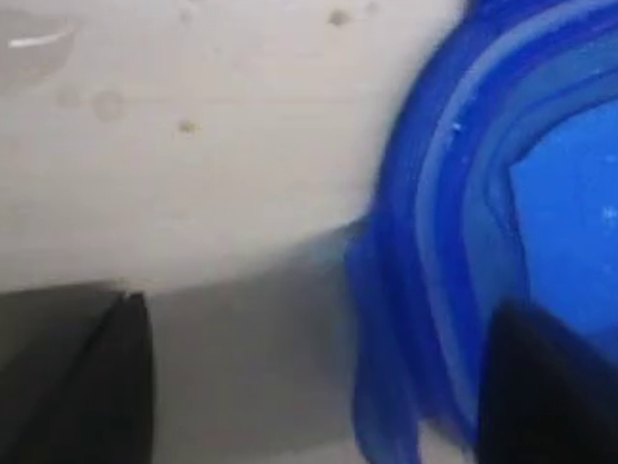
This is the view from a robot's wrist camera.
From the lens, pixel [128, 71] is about 11cm away.
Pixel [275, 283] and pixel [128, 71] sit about 4cm from each other.
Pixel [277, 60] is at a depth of 12cm.
